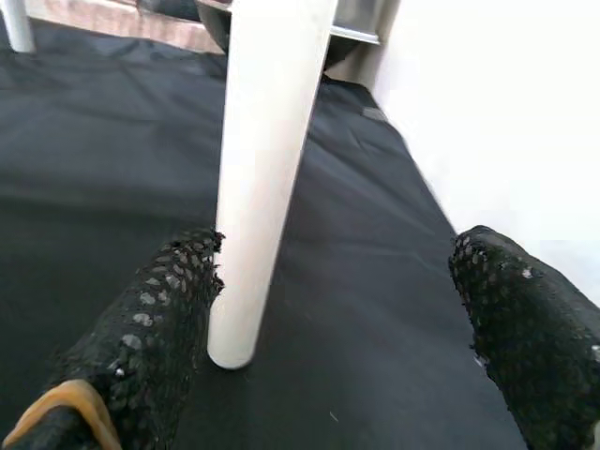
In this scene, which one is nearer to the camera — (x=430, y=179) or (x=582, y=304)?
(x=582, y=304)

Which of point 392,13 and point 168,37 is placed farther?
point 168,37

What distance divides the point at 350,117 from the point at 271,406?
0.46m

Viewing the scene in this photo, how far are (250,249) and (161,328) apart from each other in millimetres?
91

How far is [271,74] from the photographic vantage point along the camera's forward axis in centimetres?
12.6

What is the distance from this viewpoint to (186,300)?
0.07 meters

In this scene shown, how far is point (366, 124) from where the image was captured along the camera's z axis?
0.55 metres

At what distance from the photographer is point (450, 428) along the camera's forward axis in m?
0.20

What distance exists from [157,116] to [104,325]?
0.42 metres

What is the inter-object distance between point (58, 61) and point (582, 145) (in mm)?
602

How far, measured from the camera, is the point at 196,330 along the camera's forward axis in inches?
2.99

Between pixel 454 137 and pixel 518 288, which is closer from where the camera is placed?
pixel 518 288

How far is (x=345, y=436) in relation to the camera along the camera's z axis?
7.23 inches

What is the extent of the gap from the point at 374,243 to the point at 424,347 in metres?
0.10

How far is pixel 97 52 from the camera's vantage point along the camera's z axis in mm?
575

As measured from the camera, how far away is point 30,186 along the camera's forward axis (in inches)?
11.42

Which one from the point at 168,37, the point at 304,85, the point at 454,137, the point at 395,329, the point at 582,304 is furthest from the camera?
the point at 168,37

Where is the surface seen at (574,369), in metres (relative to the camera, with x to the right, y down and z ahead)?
(0.043, 0.024, 0.060)

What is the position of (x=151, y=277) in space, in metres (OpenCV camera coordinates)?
(-0.028, 0.011, 0.072)

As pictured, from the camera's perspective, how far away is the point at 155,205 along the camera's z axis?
299 mm

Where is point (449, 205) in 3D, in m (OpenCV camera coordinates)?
(0.157, -0.016, 0.400)

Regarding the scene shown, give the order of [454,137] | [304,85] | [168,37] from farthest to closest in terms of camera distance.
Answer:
[168,37]
[454,137]
[304,85]

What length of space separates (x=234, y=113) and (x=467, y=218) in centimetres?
29.9
